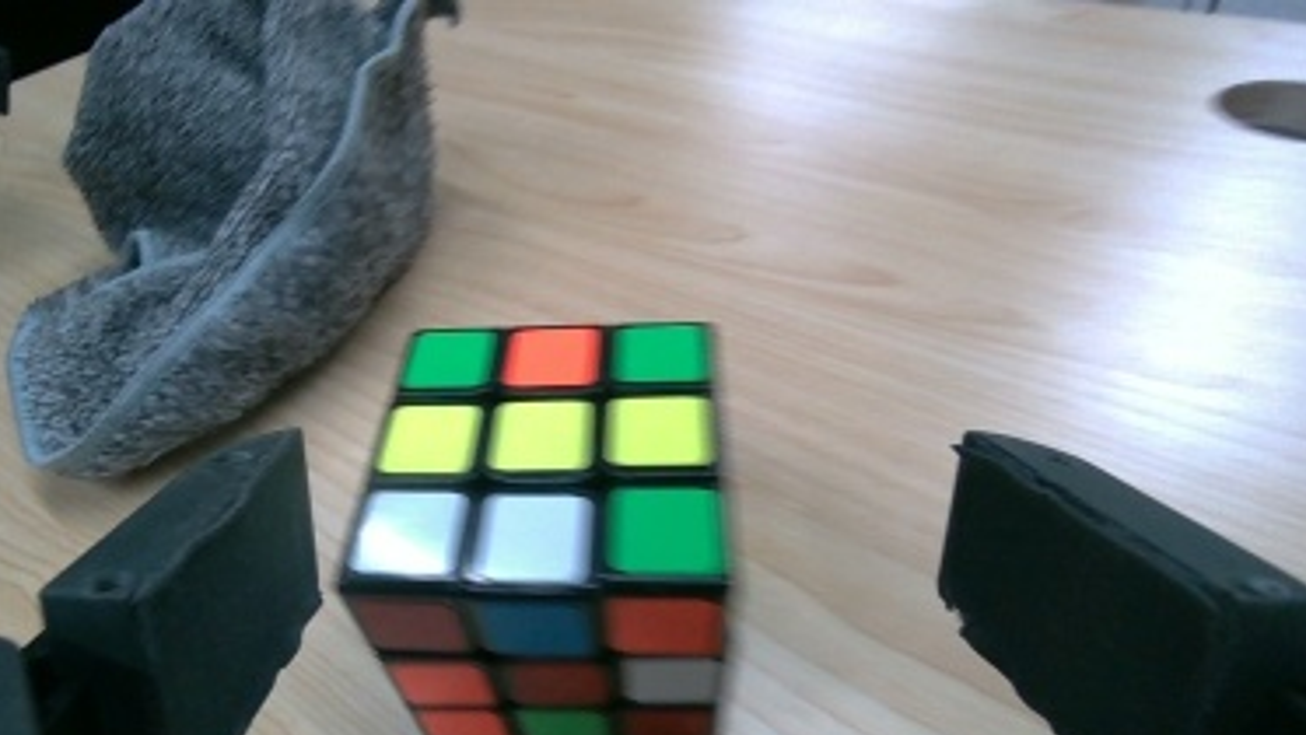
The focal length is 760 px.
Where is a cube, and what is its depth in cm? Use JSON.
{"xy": [544, 526], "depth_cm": 11.0}
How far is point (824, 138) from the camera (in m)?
0.290
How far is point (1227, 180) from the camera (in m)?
0.247
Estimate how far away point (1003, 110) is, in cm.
29.2
